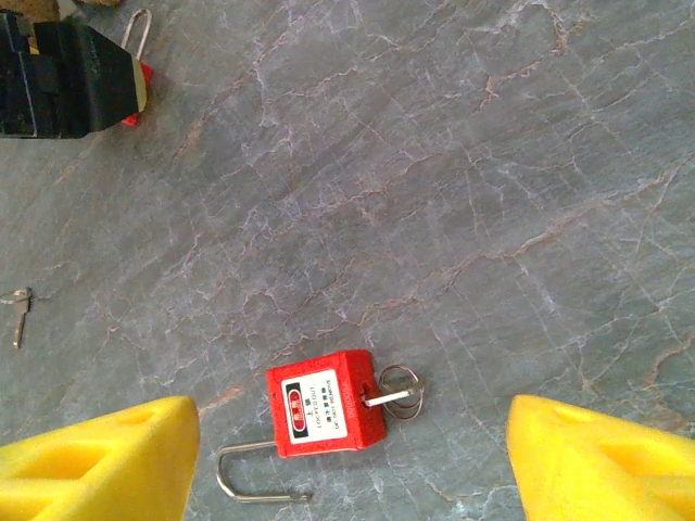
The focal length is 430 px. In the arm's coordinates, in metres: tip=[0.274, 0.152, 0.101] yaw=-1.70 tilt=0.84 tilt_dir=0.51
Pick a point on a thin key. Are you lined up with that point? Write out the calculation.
Thin key: pixel (23, 303)
Spot straight below the gripper: (475, 382)
Error right in the image: about -0.394 m
Error up in the image: about 0.046 m
Image right, in the arm's axes = (cos(yaw), sin(yaw)) = (cos(-1.70), sin(-1.70)) = (-0.129, -0.992)
Image up, in the arm's axes = (-sin(yaw), cos(yaw)) = (0.992, -0.129)
Move = error right * image right + error up * image up = -0.394 * (-0.129, -0.992) + 0.046 * (0.992, -0.129) = (0.096, 0.385) m
Target = tip + move = (0.274, 0.152) + (0.096, 0.385) = (0.370, 0.537) m
Length of the move = sqrt(0.096^2 + 0.385^2) = 0.397 m
Lined up (within 0.02 m)? 0.397 >= 0.02, so no
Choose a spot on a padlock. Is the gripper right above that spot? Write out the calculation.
Padlock: pixel (327, 398)
Spot straight below the gripper: (475, 382)
Error right in the image: about -0.054 m
Error up in the image: about -0.008 m
Image right, in the arm's axes = (cos(yaw), sin(yaw)) = (cos(-1.70), sin(-1.70)) = (-0.129, -0.992)
Image up, in the arm's axes = (-sin(yaw), cos(yaw)) = (0.992, -0.129)
Move = error right * image right + error up * image up = -0.054 * (-0.129, -0.992) + (-0.008) * (0.992, -0.129) = (-0.001, 0.055) m
Target = tip + move = (0.274, 0.152) + (-0.001, 0.055) = (0.273, 0.207) m
Length of the move = sqrt((-0.001)^2 + 0.055^2) = 0.055 m
Lined up (within 0.02 m)? 0.055 >= 0.02, so no
